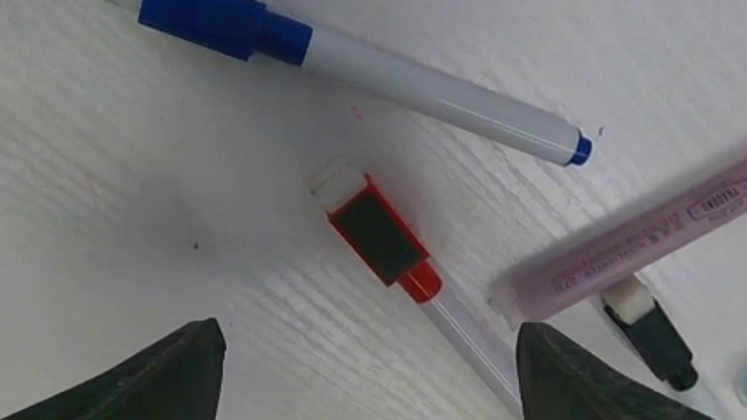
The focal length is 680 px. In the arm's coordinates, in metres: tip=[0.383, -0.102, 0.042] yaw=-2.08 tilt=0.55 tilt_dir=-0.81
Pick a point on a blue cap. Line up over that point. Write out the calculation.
Blue cap: pixel (187, 7)
Going straight down, the gripper lands at: (354, 289)
Offset right in the image ≈ -0.032 m
Offset up in the image ≈ 0.068 m
Image right, in the arm's axes = (cos(yaw), sin(yaw)) = (cos(-2.08), sin(-2.08)) = (-0.487, -0.873)
Image up, in the arm's axes = (-sin(yaw), cos(yaw)) = (0.873, -0.487)
Move = offset right · image right + offset up · image up = -0.032 · (-0.487, -0.873) + 0.068 · (0.873, -0.487) = (0.075, -0.005) m
Goal = tip + move = (0.383, -0.102) + (0.075, -0.005) = (0.458, -0.107) m
Distance to move = √(0.075² + (-0.005)²) = 0.075 m
Lined up already (within 0.02 m)? 0.075 ≥ 0.02, so no
